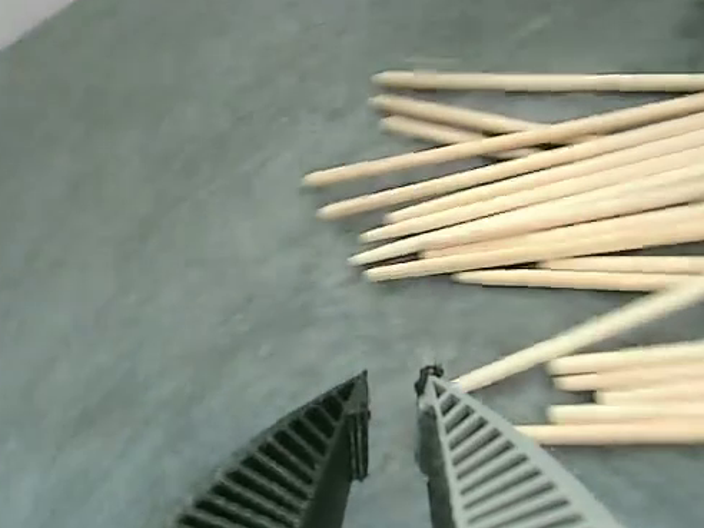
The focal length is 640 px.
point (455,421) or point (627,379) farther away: Point (627,379).
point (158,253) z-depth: 0.288 metres.
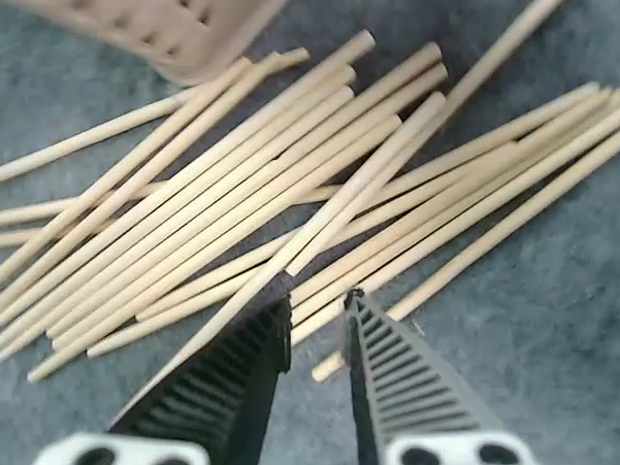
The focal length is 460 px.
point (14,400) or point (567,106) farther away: Point (14,400).
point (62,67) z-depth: 0.197 metres.
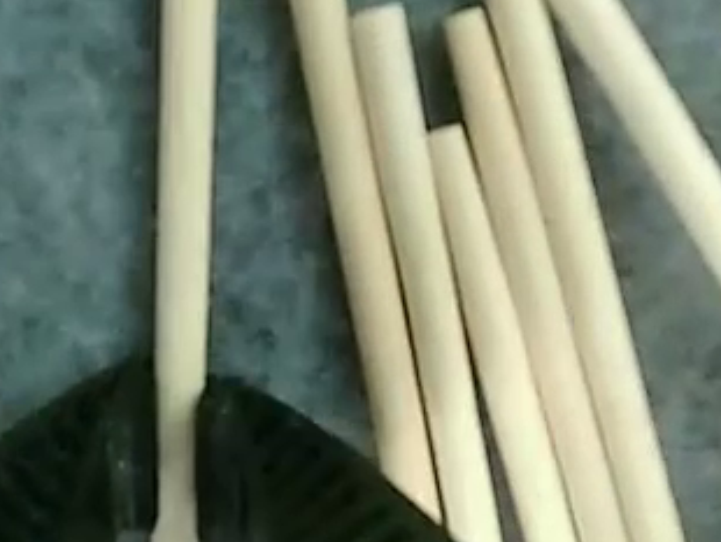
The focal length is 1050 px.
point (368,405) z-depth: 0.119 metres.
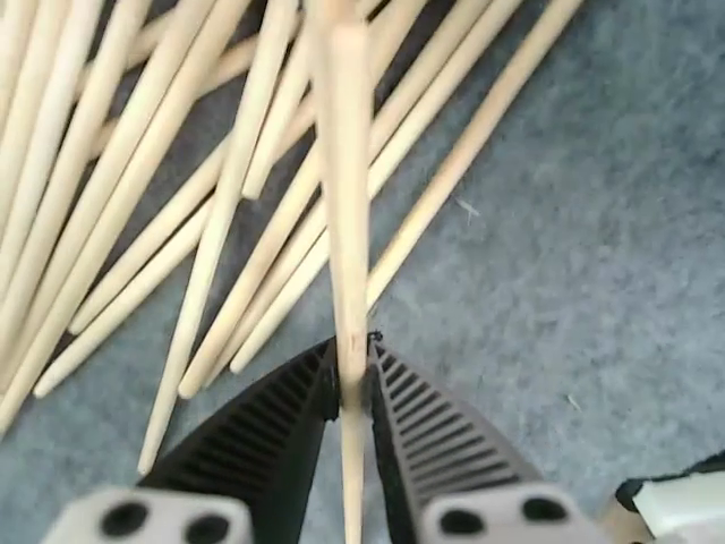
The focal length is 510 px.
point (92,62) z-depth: 0.114 metres.
